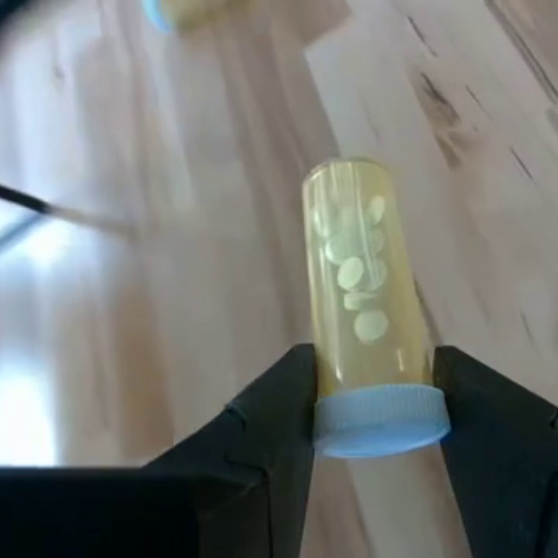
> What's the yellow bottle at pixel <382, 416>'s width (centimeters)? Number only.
2.3
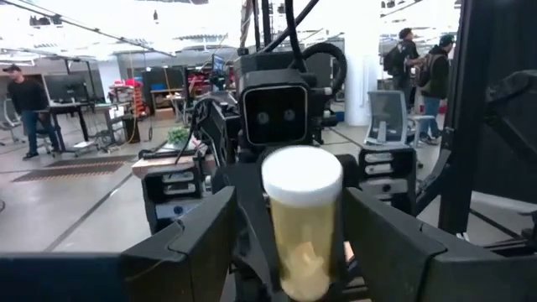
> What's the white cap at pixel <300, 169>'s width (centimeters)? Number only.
2.9
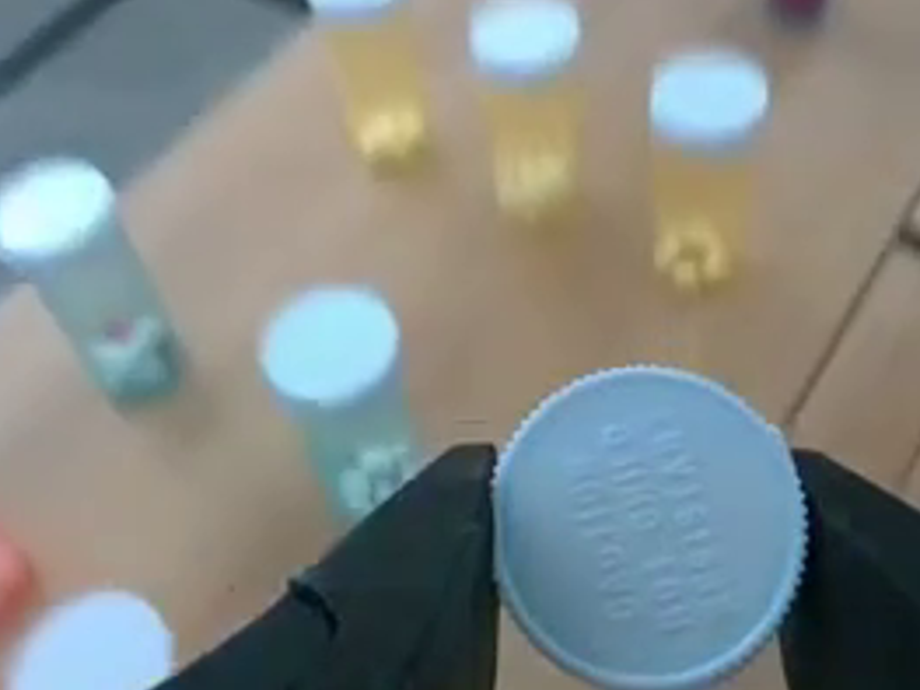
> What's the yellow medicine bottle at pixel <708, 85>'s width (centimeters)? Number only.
2.2
